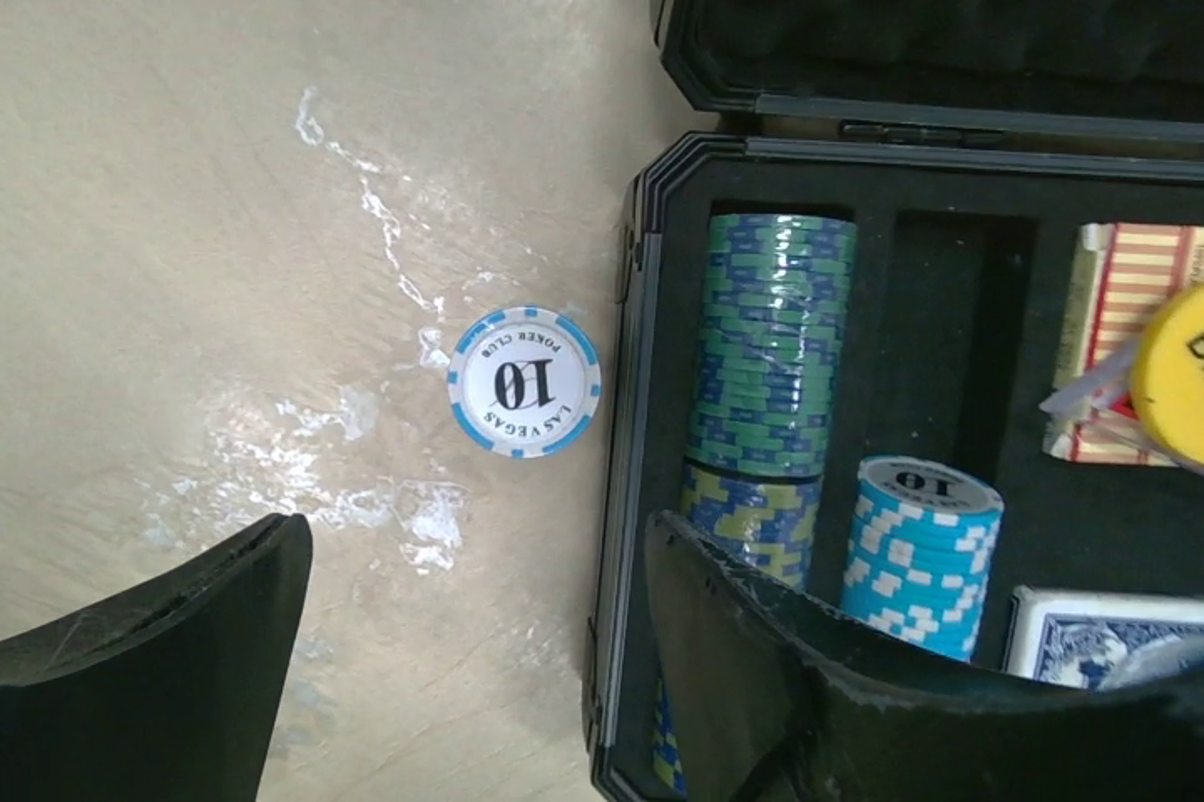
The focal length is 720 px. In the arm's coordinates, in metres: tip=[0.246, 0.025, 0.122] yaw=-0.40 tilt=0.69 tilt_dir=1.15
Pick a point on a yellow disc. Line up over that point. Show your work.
Yellow disc: at (1173, 351)
Where the gripper would land: (482, 434)
Offset right in the picture ~ 0.174 m
Offset up in the picture ~ 0.036 m
Picture right, in the arm's axes = (cos(yaw), sin(yaw)) = (cos(-0.40), sin(-0.40)) = (0.921, -0.389)
Picture up, in the arm's axes = (-sin(yaw), cos(yaw)) = (0.389, 0.921)
Move = offset right * picture right + offset up * picture up = 0.174 * (0.921, -0.389) + 0.036 * (0.389, 0.921) = (0.174, -0.035) m
Target = tip + move = (0.246, 0.025) + (0.174, -0.035) = (0.420, -0.010) m
Length of the move = sqrt(0.174**2 + (-0.035)**2) = 0.177 m
Already lined up (within 0.02 m)? 0.177 >= 0.02, so no
